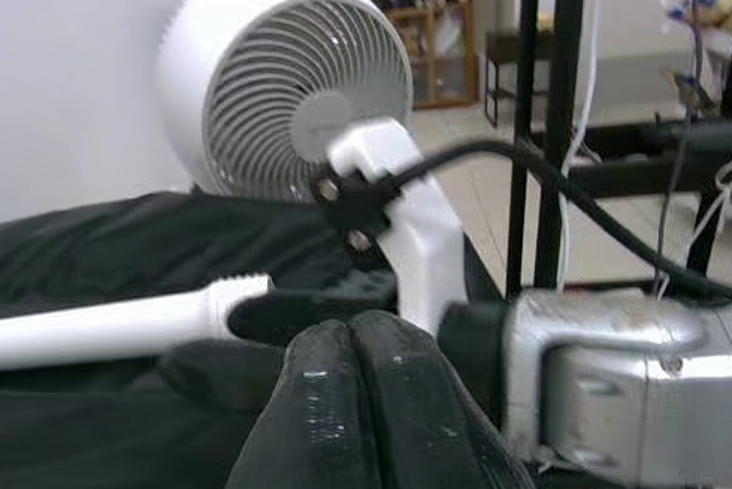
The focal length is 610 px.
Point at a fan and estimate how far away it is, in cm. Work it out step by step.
Position in the image: (280, 77)
Edge pixels: (174, 150), (368, 0)
Size in the image = √((368 - 174)² + (150 - 0)²) = 245 px
True size ≈ 22.3 cm
Depth = focal length × true size / size in the image = 610 × 22.3 / 245 = 55.5 cm
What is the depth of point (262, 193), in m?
0.632
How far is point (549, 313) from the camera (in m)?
0.213
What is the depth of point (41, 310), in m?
0.411
